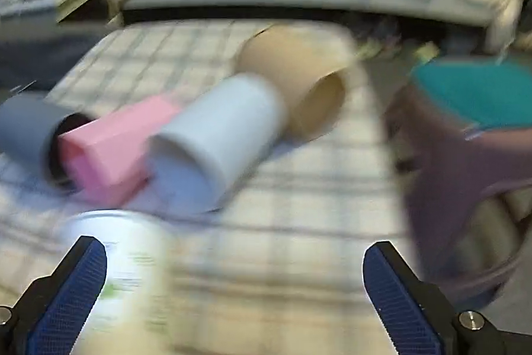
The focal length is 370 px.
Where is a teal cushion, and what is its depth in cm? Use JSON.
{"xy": [494, 95], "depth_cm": 46.5}
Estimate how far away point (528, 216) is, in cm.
54.5
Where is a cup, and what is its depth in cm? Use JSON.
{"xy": [307, 79], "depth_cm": 29.2}
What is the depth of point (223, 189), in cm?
24.7
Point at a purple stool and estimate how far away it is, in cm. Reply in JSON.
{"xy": [488, 127], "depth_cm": 41.1}
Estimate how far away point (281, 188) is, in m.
0.290
